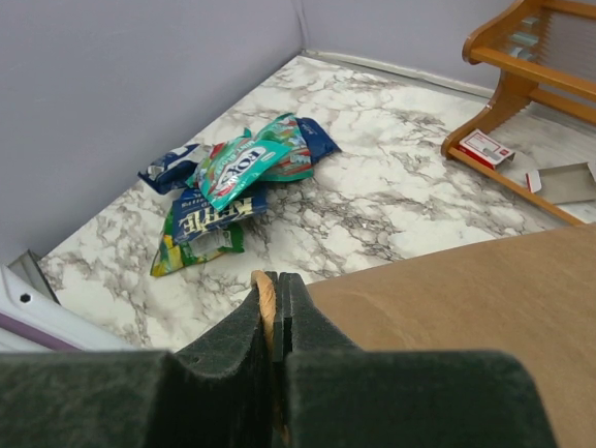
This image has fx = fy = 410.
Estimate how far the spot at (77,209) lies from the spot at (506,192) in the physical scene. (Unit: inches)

29.9

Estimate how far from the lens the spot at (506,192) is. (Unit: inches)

21.4

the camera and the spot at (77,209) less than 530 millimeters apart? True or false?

false

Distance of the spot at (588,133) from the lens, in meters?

0.563

